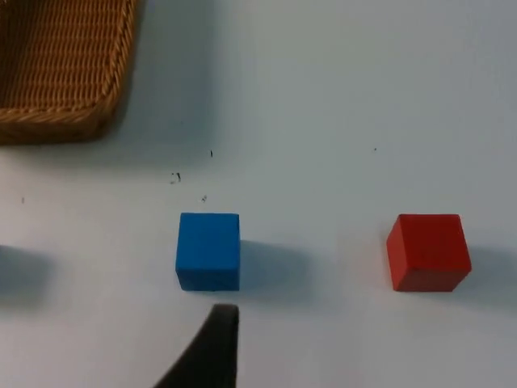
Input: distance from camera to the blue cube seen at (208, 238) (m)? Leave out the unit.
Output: 0.400
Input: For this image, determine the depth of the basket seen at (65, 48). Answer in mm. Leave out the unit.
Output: 582
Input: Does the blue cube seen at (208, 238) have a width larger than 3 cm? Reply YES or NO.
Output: YES
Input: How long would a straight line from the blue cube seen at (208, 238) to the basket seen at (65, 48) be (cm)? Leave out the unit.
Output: 33.5
